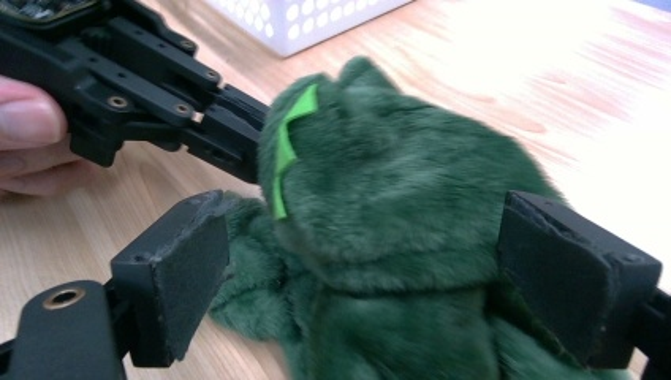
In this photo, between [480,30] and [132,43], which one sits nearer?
[132,43]

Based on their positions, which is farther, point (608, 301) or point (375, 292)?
point (375, 292)

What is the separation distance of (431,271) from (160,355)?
0.09m

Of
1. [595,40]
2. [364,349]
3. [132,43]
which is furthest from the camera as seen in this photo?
[595,40]

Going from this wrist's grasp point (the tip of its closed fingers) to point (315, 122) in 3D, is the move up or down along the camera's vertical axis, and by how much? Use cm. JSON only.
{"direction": "up", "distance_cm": 3.4}

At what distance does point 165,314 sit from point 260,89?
0.745ft

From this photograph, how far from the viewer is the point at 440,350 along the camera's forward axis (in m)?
0.12

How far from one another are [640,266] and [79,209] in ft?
0.81

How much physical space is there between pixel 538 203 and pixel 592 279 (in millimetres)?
23

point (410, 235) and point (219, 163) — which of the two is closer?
point (410, 235)

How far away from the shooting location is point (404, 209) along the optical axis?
13.2 centimetres

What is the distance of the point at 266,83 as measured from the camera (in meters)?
0.27

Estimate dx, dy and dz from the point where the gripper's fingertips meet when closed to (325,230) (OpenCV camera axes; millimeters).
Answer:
(-13, 9, 19)

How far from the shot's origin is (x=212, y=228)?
8.4cm

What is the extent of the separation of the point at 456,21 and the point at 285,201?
285 millimetres

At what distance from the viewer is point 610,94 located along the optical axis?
0.848ft

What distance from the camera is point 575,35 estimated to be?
1.012ft

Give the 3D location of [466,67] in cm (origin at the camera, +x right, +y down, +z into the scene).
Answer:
(10.8, -10.0, 28.1)

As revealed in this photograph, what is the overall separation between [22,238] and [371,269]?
0.19 meters

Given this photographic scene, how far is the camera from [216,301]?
15.8cm

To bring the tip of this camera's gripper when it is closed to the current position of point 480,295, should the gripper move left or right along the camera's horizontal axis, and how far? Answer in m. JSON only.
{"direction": "right", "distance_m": 0.041}

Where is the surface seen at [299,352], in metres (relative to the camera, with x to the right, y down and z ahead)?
(-0.015, 0.069, 0.146)

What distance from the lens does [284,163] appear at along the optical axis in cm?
13.9

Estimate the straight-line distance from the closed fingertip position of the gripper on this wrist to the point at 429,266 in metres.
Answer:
0.04

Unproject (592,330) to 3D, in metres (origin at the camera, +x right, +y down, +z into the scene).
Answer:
(0.051, 0.028, 0.067)

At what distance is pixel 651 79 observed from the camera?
26.9 cm

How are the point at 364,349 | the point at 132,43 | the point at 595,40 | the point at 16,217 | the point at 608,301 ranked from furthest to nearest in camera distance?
the point at 595,40, the point at 16,217, the point at 132,43, the point at 364,349, the point at 608,301
